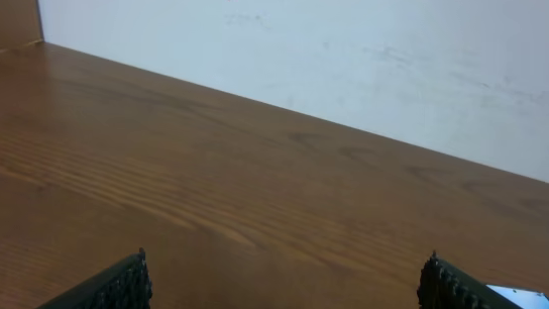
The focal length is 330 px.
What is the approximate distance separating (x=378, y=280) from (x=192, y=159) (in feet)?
0.857

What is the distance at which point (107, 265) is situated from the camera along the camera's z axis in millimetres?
270

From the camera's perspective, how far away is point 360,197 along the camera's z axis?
0.427 m

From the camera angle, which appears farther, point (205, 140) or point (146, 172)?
point (205, 140)

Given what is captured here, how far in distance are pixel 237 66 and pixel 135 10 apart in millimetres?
199

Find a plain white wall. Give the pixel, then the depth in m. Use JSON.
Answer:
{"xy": [367, 59], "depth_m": 0.548}

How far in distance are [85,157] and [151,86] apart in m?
0.234

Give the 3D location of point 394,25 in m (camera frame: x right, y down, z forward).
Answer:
(0.191, -0.205, 0.516)

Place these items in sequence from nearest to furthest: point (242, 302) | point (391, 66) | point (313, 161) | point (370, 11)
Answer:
1. point (242, 302)
2. point (313, 161)
3. point (370, 11)
4. point (391, 66)

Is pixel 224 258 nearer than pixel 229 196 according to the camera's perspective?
Yes

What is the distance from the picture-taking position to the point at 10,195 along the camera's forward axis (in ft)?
1.023

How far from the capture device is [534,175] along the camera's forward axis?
23.28 inches

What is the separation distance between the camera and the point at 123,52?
0.626 meters

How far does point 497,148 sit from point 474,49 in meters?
0.194

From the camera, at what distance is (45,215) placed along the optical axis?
0.300 meters

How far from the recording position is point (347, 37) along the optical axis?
53.8 centimetres

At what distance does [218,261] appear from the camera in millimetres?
295

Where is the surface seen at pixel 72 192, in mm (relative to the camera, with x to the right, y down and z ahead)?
(-200, 38, 331)
